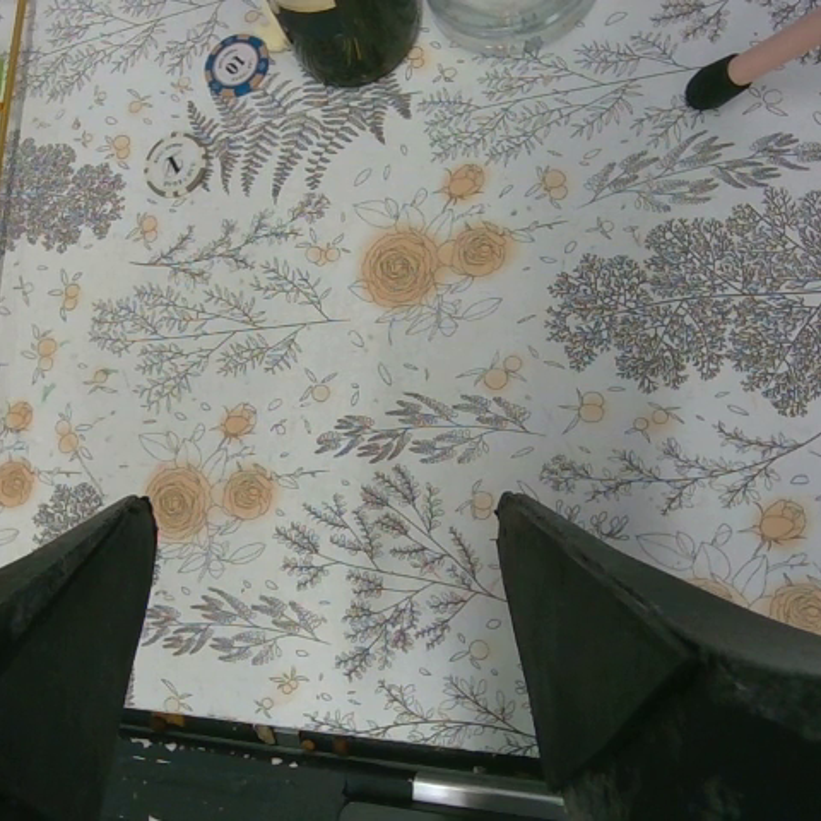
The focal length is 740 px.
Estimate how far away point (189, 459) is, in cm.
40.1
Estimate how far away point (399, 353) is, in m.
0.380
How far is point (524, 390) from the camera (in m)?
0.360
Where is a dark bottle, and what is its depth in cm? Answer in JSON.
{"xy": [349, 35], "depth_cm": 36.8}
